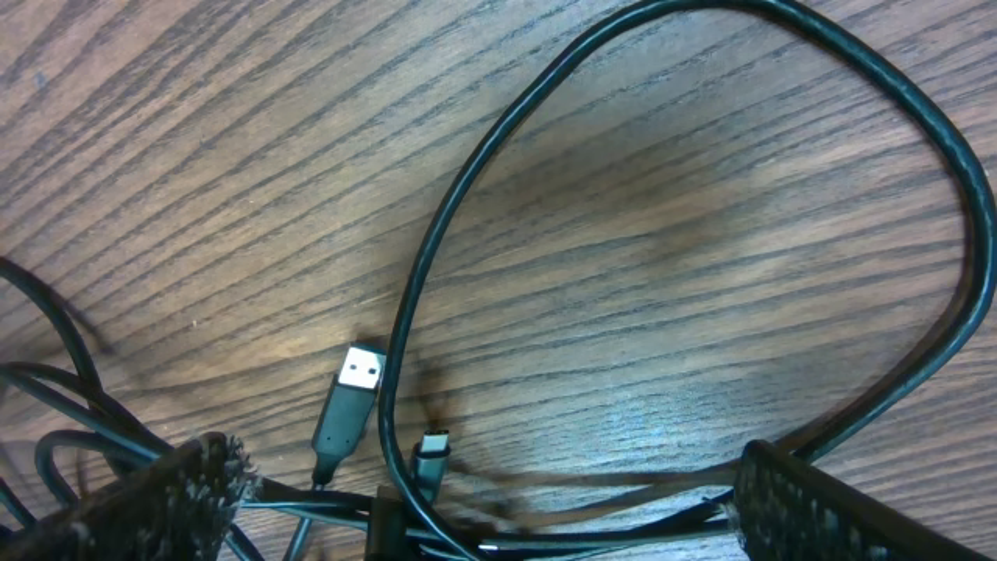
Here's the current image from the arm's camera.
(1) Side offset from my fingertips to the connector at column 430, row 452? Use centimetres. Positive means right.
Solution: -2.0
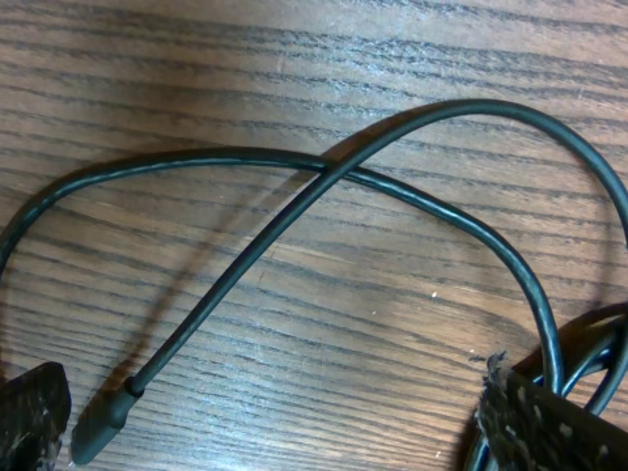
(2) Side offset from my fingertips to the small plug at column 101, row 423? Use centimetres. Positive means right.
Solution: -5.0
